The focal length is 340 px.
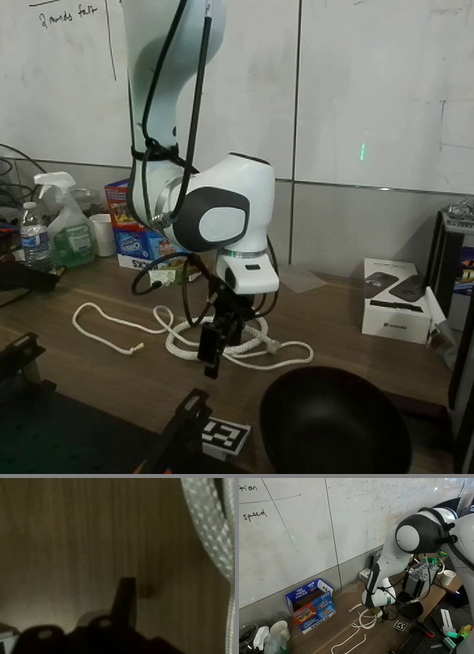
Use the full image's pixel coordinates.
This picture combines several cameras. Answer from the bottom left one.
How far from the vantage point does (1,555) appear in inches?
7.08

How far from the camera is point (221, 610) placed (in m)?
0.163

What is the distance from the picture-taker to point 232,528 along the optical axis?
14.2cm

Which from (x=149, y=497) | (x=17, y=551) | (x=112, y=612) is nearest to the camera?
(x=112, y=612)

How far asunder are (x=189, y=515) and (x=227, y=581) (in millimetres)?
37

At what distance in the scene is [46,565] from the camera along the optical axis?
17.6 centimetres

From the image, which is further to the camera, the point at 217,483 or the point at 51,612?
the point at 51,612

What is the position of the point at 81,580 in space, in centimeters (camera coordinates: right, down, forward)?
(-1.7, 0.7, 17.5)

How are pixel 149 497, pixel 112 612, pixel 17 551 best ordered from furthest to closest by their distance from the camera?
pixel 17 551 → pixel 149 497 → pixel 112 612

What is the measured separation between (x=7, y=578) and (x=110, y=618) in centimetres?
8.3

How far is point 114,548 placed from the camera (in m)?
0.166

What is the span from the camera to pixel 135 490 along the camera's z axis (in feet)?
0.510

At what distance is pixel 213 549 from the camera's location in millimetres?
149

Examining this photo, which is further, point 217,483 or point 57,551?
point 57,551

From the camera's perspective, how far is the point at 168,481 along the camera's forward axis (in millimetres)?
151

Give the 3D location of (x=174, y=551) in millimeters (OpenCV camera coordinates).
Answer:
(28, -7, 160)

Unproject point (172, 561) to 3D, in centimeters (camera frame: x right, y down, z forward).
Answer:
(2.7, -0.2, 16.2)

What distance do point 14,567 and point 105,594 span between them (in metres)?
0.048

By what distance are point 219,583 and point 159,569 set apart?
3.0 centimetres

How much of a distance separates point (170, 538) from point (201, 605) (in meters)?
0.037

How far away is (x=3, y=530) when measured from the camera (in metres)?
0.176

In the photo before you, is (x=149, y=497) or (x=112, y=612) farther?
(x=149, y=497)

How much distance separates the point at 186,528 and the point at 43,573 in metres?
0.076
